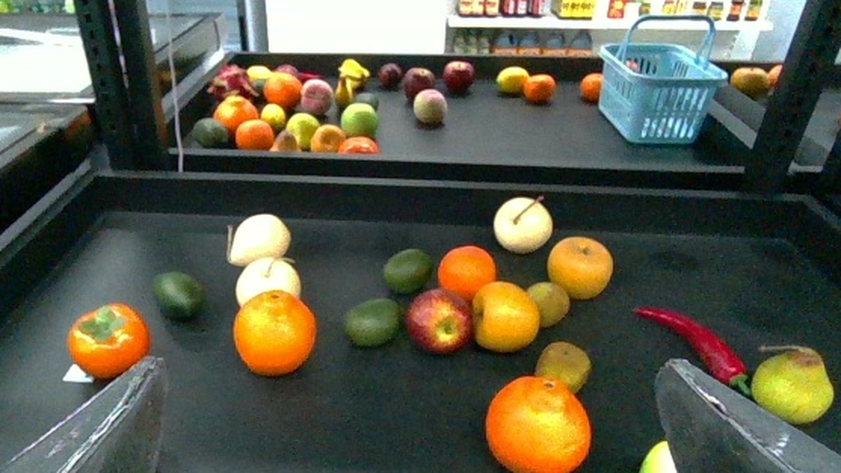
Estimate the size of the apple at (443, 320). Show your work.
Real size ≈ 8.1 cm
Edges: (405, 324), (471, 318)
Size in pixels = √((471 − 405)² + (324 − 318)²) = 66 px
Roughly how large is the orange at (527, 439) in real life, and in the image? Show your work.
Real size ≈ 9.6 cm
Edges: (502, 465), (573, 394)
Size in pixels = √((573 − 502)² + (465 − 394)²) = 100 px
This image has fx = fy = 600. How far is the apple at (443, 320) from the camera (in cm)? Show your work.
Depth = focal length × real size / size in pixels = 600 × 8.1 / 66 = 73.6 cm
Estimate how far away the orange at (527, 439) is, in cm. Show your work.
Depth = focal length × real size / size in pixels = 600 × 9.6 / 100 = 57.6 cm
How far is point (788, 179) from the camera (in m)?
1.082
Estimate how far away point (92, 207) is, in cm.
103.4
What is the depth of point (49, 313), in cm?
82.2
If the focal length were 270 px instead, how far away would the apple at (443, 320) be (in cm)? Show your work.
Depth = focal length × real size / size in pixels = 270 × 8.1 / 66 = 33.1 cm
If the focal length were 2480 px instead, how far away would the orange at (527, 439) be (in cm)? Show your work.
Depth = focal length × real size / size in pixels = 2480 × 9.6 / 100 = 238.1 cm
